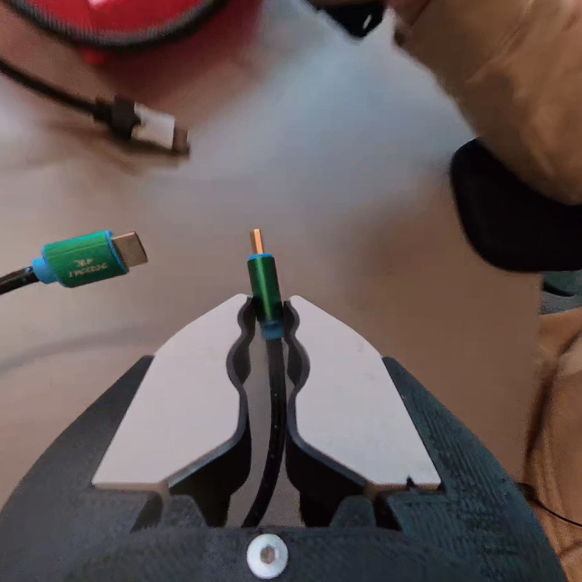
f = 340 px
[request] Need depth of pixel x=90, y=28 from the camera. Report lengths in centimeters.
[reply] about 19.9 centimeters
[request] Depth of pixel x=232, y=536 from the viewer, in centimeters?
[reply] about 4.8 centimeters
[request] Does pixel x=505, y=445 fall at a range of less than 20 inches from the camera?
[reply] yes
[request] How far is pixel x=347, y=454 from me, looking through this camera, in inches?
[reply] about 2.6 inches
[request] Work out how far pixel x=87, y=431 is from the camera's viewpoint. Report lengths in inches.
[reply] about 2.6 inches
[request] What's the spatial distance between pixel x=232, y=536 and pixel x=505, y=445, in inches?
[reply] about 11.4 inches
